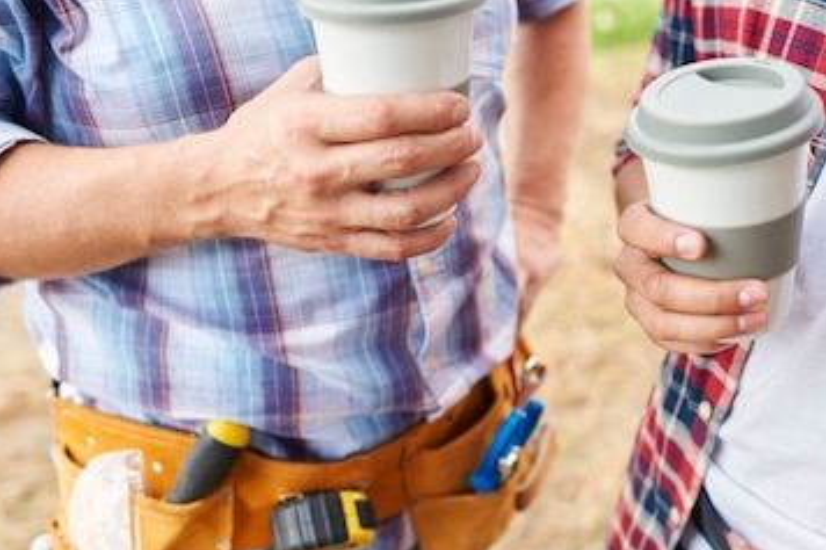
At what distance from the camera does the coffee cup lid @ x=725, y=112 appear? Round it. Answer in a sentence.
From the viewpoint of this photo, the coffee cup lid @ x=725, y=112 is 0.89 m away.
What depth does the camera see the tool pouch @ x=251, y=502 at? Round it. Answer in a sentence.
In this image, the depth of the tool pouch @ x=251, y=502 is roughly 1.19 m.
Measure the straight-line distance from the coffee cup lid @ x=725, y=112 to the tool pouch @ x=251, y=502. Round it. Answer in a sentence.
The real-world distance between the coffee cup lid @ x=725, y=112 and the tool pouch @ x=251, y=502 is approximately 0.46 m.
